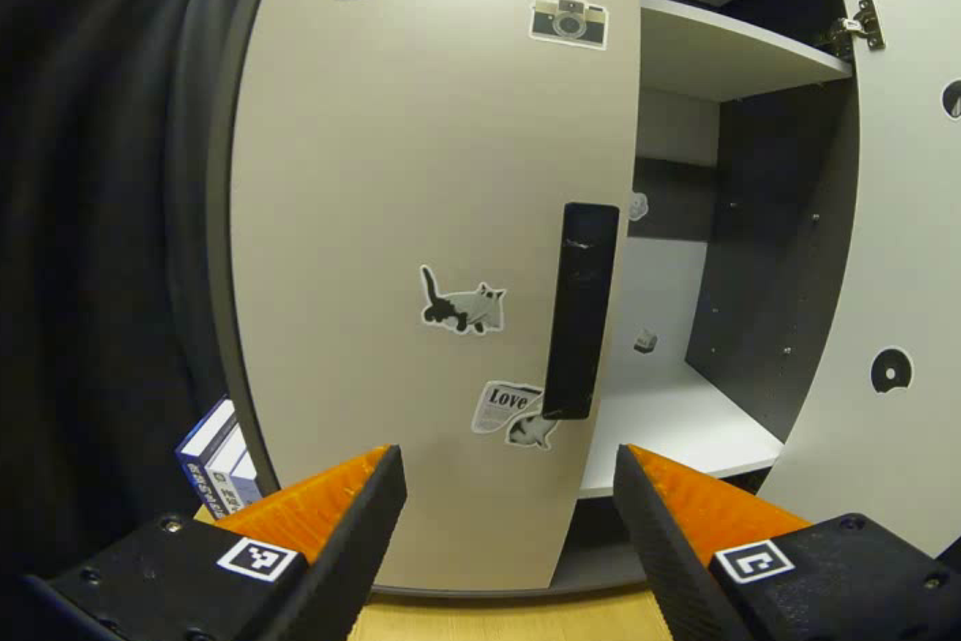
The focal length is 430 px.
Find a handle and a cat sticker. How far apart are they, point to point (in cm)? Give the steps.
Handle: at (589, 218), depth ≈ 21.9 cm
Cat sticker: at (455, 310), depth ≈ 25.6 cm
Difference in the image plane ≈ 9.3 cm
Depth difference = 25.6 - 21.9 = 3.7 cm
Distance = √(difference in the image plane² + depth difference²) = √(9.3² + 3.7²) = 10.0 cm
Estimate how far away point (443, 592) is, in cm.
34.2
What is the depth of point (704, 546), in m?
0.075
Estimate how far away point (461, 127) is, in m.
0.234
